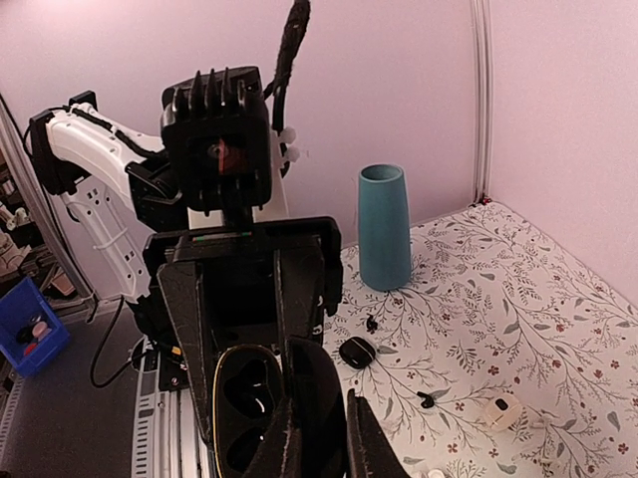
Relative to the gripper, is the teal vase seen at 384,214 on the left? Reply YES or NO.
NO.
Moving forward 100cm along where it's aimed, does the hand stay short of the teal vase seen at 384,214? Reply YES or NO.
NO.
